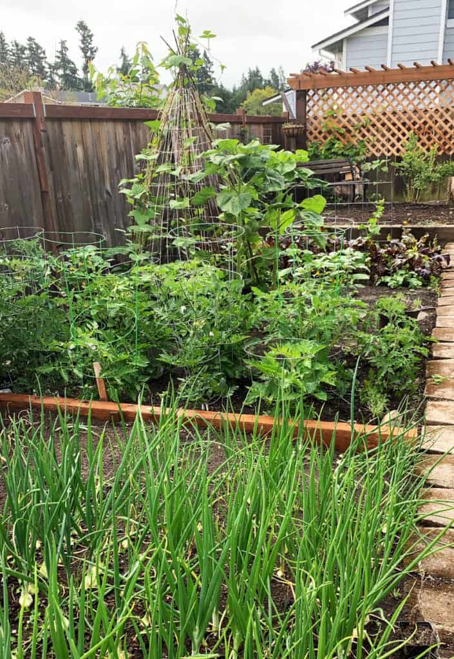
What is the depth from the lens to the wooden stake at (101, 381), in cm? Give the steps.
Edges: (95, 361), (104, 401)
Real span parallel to the image plane ~ 18.3 cm
Apparent span = sqrt((104 - 95)**2 + (401 - 361)**2) = 41 px
Focal length ~ 590 px
Distance from the camera = focal length * real span / apparent span = 590 * 18.3 / 41 = 263.3 cm
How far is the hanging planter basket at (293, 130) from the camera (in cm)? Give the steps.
Edges: (282, 129), (304, 130)
Real span parallel to the image plane ~ 34.2 cm
Apparent span = sqrt((304 - 282)**2 + (130 - 129)**2) = 22 px
Distance from the camera = focal length * real span / apparent span = 590 * 34.2 / 22 = 917.2 cm
